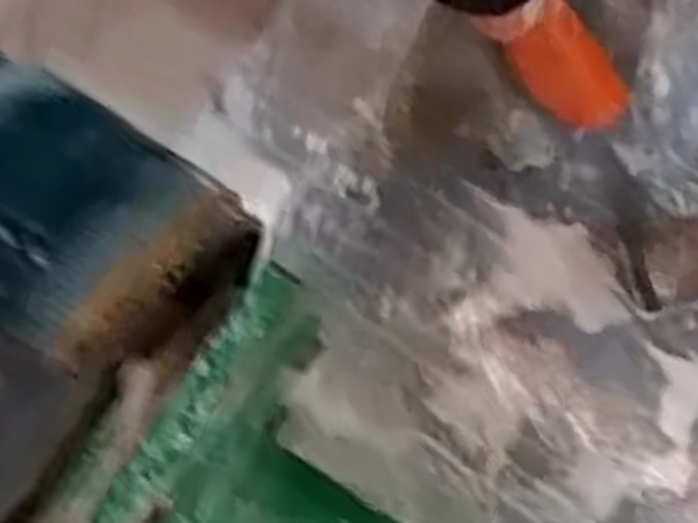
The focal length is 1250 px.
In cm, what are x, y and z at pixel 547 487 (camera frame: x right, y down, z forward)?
(20.2, 23.2, 126.8)

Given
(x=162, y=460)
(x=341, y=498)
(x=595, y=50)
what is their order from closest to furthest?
(x=162, y=460), (x=341, y=498), (x=595, y=50)

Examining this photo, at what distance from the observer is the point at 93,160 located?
581mm

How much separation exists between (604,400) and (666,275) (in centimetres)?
16.2

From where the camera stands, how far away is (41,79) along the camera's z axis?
596 millimetres

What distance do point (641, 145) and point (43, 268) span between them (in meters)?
0.866

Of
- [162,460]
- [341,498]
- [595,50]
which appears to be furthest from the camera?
[595,50]

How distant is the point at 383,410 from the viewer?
127.1 cm

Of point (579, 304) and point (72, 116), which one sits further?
point (579, 304)

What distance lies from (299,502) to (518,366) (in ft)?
2.210

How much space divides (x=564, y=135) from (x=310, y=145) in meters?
0.262

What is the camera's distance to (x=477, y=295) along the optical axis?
1280mm

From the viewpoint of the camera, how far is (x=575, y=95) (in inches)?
49.09

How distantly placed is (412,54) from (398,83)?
3.4cm

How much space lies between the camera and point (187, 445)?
1.815ft

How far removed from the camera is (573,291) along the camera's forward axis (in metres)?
1.275

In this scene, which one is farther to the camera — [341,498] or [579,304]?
[579,304]

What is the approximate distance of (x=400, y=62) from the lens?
4.292 feet

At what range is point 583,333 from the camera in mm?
1273

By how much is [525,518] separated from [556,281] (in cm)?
24.3

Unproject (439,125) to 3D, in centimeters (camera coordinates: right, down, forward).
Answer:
(9.4, -14.2, 130.0)

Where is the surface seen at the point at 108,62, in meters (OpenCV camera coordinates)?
(-0.237, -0.201, 1.299)

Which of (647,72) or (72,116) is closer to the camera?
(72,116)
